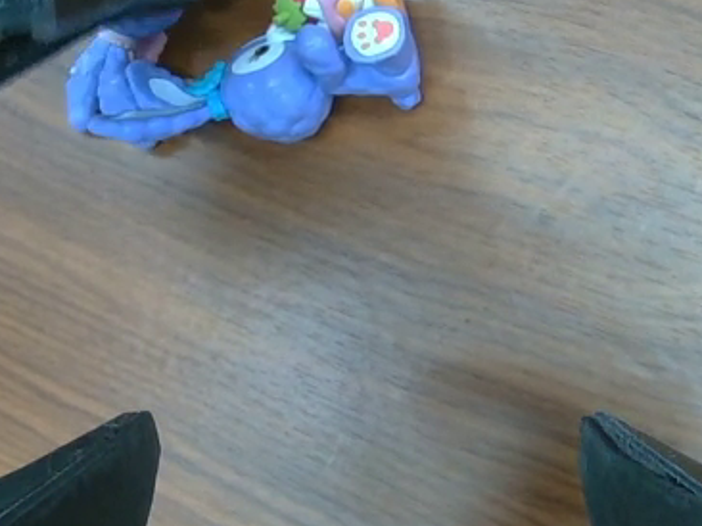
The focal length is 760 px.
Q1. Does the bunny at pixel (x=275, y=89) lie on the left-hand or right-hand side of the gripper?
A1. Going by the photo, left.

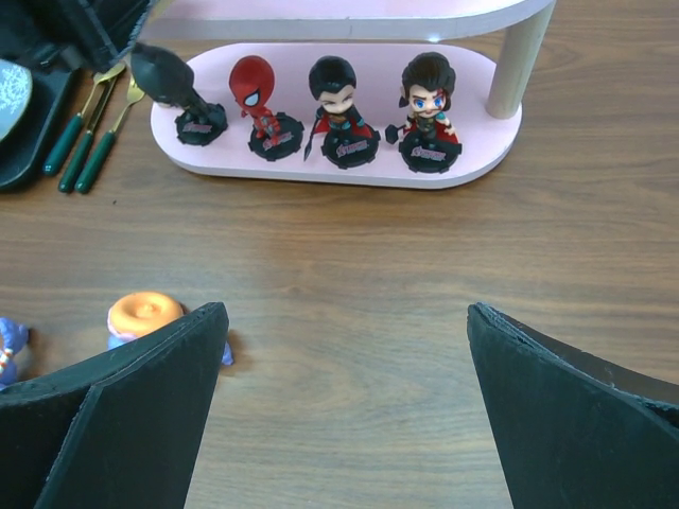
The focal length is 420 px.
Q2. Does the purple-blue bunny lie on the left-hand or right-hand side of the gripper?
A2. Going by the photo, left.

